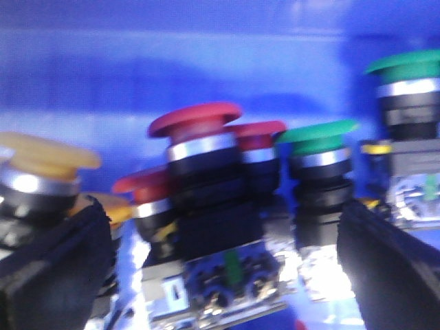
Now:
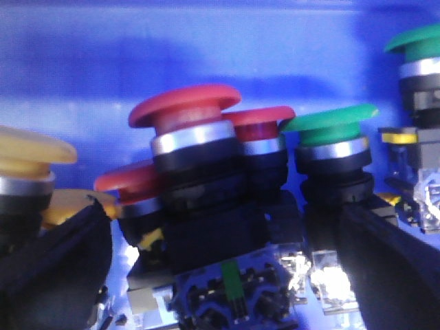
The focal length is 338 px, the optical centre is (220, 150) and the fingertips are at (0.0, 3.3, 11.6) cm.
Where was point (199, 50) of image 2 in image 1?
[204, 70]
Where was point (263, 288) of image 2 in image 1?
[259, 274]
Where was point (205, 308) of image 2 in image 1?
[210, 290]
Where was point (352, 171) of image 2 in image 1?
[335, 177]
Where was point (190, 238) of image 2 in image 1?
[198, 231]
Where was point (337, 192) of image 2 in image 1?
[322, 196]
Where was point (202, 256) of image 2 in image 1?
[208, 246]
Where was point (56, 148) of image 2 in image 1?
[85, 154]
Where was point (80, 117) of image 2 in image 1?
[97, 128]
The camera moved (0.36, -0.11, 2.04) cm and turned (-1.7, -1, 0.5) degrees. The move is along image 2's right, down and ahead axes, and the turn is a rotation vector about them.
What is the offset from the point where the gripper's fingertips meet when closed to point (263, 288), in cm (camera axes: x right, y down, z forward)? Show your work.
In image 1: (259, 274)
Lens distortion: small
Corrected for the turn = (259, 274) rotated by (1.7, 1, -0.5) degrees = (266, 263)
Parallax in y = 263 - 288 = -25 px
Pixels from centre = 263 - 150 = 113 px
Depth = (focal length × move down - pixels from centre × move ahead) / parallax = (338 × (-0.11) - 113 × 2.04) / (-25) = (-37.18 - 230.52) / (-25) = -267.7 / (-25) = 10.7 cm
Right of the camera = (x - centre x) × depth / focal length = (263 - 220) × 10.7 / 338 = 1.4 cm
Down from the camera = (y - centre y) × depth / focal length = (288 - 150) × 10.7 / 338 = 4.4 cm
From the fingertips = (right, down, depth) - fingertips = (1.4, 4.4, 10.7) - (0.0, 3.3, 11.6) = (1.4, 1.1, -0.9) cm
If I closed now, would that point be between the fingertips? yes
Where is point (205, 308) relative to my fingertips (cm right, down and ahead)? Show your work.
In image 1: (210, 290)
Lens distortion: small
Corrected for the turn = (210, 290) rotated by (1.7, 1, -0.5) degrees = (217, 278)
Parallax in y = 278 - 308 = -30 px
Pixels from centre = 278 - 150 = 128 px
Depth = (focal length × move down - pixels from centre × move ahead) / parallax = (338 × (-0.11) - 128 × 2.04) / (-30) = (-37.18 - 261.12) / (-30) = -298.3 / (-30) = 9.9 cm
Right of the camera = (x - centre x) × depth / focal length = (205 - 220) × 9.9 / 338 = -0.4 cm
Down from the camera = (y - centre y) × depth / focal length = (308 - 150) × 9.9 / 338 = 4.6 cm
From the fingertips = (right, down, depth) - fingertips = (-0.4, 4.6, 9.9) - (0.0, 3.3, 11.6) = (-0.4, 1.3, -1.7) cm
If I closed now, would that point be between the fingertips? yes
